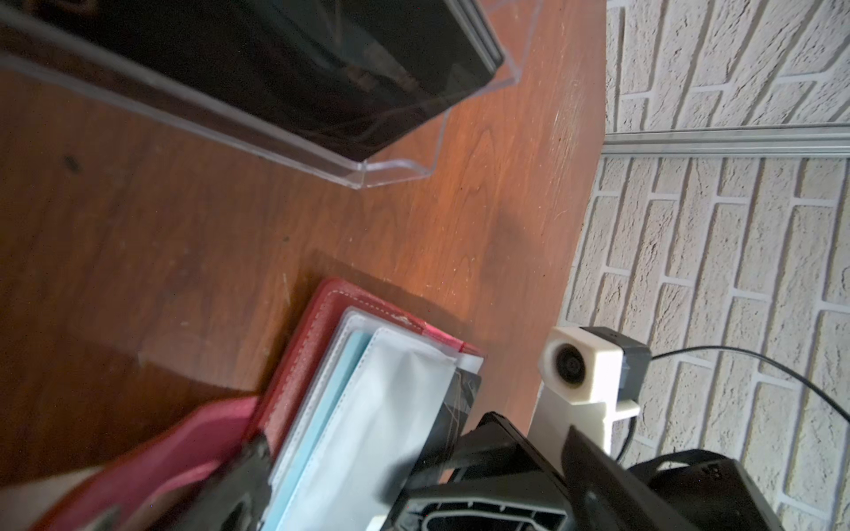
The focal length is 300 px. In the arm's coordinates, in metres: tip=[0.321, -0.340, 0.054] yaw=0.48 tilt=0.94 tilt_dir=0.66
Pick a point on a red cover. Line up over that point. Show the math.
Red cover: pixel (181, 456)
Spot straight below the gripper: (350, 408)
Gap right in the picture ≈ -0.046 m
Gap up in the picture ≈ 0.013 m, after correcting for the viewing angle (in raw pixels, the point is below the landing spot)
Picture right, in the arm's axes = (cos(yaw), sin(yaw)) = (cos(0.48), sin(0.48)) = (0.887, 0.462)
Picture up, in the arm's axes = (-sin(yaw), cos(yaw)) = (-0.462, 0.887)
Move = gap right × picture right + gap up × picture up = -0.046 × (0.887, 0.462) + 0.013 × (-0.462, 0.887) = (-0.047, -0.010) m
Target = tip + move = (0.321, -0.340) + (-0.047, -0.010) = (0.274, -0.350) m
Length of the move = √((-0.047)² + (-0.010)²) = 0.048 m
Lined up to begin with (within 0.02 m)? 0.048 ≥ 0.02, so no
